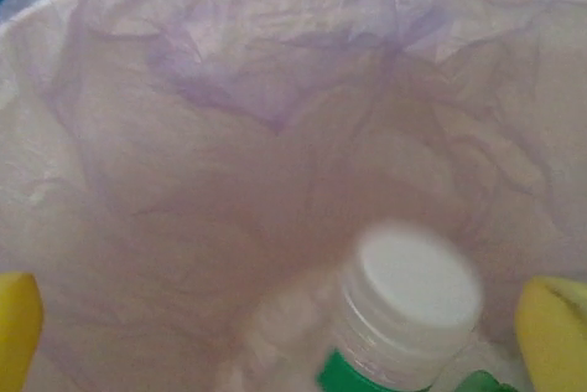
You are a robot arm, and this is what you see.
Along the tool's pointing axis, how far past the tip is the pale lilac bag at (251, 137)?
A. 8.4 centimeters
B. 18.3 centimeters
A
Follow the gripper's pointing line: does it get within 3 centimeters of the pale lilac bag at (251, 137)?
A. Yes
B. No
A
